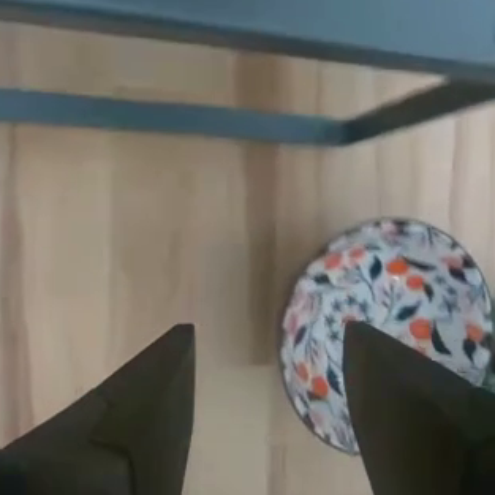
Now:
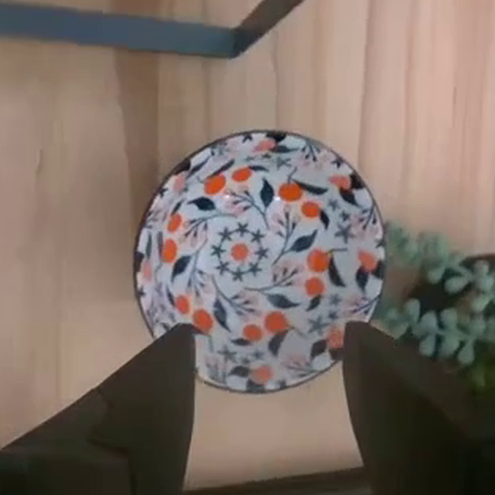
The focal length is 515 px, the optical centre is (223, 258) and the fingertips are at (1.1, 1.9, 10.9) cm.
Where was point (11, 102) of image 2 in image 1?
[151, 188]
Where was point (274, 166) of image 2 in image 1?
[388, 246]
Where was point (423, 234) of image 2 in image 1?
out of view
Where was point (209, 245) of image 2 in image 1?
[322, 316]
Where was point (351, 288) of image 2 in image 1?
[459, 357]
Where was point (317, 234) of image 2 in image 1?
[420, 305]
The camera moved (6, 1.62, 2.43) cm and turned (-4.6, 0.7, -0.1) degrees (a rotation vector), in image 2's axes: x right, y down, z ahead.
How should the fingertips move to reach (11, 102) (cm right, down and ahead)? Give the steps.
Same point in image 1: (151, 188)
Lens distortion: small
Without the rotation = (151, 188) rotated by (4.6, -0.7, 0.1) degrees = (144, 145)
Shift in x = 144 − 11 = 133 px
Pixels from centre = 144 − 223 = -79 px
Depth = (focal length × move right − pixels from centre × move ahead) ÷ shift = (515 × 6 − (-79) × 2.43) ÷ 133 = (3090 − (-191.97)) ÷ 133 = 3281.97 ÷ 133 = 24.7 cm
Right of the camera = (x − centre x) × depth ÷ focal length = (11 − 223) × 24.7 ÷ 515 = -10.2 cm
Down from the camera = (y − centre y) × depth ÷ focal length = (102 − 258) × 24.7 ÷ 515 = -7.5 cm
Offset = (right, down, depth) − fingertips = (-10.2, -7.5, 24.7) − (1.1, 1.9, 10.9) = (-11.3, -9.4, 13.8) cm
Would closing now pinch that exact spot? no
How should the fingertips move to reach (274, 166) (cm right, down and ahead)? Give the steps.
Same point in image 1: (388, 246)
Lens distortion: small
Without the rotation = (388, 246) rotated by (4.6, -0.7, 0.1) degrees = (382, 205)
Shift in x = 382 − 274 = 108 px
Pixels from centre = 382 − 223 = 159 px
Depth = (focal length × move right − pixels from centre × move ahead) ÷ shift = (515 × 6 − 159 × 2.43) ÷ 108 = (3090 − 386.37) ÷ 108 = 2703.63 ÷ 108 = 25.0 cm
Right of the camera = (x − centre x) × depth ÷ focal length = (274 − 223) × 25.0 ÷ 515 = 2.5 cm
Down from the camera = (y − centre y) × depth ÷ focal length = (166 − 258) × 25.0 ÷ 515 = -4.5 cm
Offset = (right, down, depth) − fingertips = (2.5, -4.5, 25.0) − (1.1, 1.9, 10.9) = (1.4, -6.4, 14.1) cm
Would closing now pinch that exact spot? no
